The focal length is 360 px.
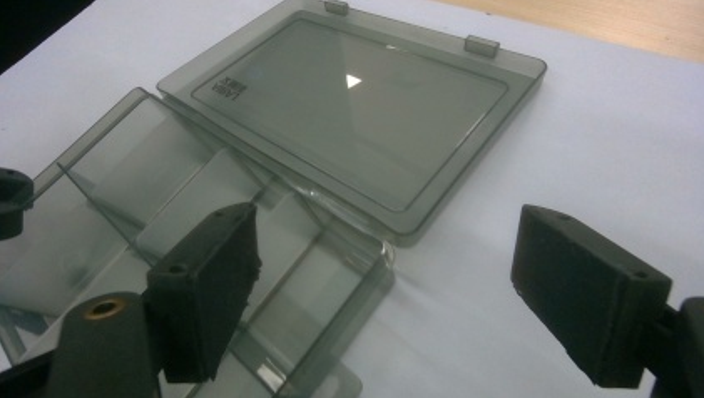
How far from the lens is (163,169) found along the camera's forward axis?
0.694 ft

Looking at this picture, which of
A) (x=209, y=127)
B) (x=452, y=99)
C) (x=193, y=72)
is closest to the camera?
(x=209, y=127)

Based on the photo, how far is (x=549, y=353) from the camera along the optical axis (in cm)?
14.5

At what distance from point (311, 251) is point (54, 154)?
24.1cm

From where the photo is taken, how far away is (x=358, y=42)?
0.844 feet

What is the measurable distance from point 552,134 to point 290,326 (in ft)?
0.543

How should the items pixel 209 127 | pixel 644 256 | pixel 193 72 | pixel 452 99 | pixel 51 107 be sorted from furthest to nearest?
pixel 51 107 > pixel 193 72 > pixel 452 99 > pixel 209 127 > pixel 644 256

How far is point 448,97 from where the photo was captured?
216 mm

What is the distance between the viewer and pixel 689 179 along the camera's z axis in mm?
163

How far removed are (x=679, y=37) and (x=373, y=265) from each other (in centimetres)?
24.4

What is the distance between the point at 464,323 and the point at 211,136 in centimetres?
15.5

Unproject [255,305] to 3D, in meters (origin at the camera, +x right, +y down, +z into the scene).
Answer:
(-0.048, 0.053, 0.180)

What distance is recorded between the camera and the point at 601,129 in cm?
18.4

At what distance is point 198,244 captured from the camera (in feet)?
0.247

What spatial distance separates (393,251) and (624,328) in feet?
0.387

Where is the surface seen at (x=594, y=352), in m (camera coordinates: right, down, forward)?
(0.047, 0.030, 0.071)

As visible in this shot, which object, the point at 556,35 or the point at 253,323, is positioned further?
the point at 556,35

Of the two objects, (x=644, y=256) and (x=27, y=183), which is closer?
(x=644, y=256)

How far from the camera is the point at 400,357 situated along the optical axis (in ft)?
0.518

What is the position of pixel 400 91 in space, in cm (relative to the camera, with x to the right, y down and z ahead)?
(3.0, -6.8, 22.8)

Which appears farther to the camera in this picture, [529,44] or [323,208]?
[529,44]

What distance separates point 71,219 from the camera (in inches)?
7.23

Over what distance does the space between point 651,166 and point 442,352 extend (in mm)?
131
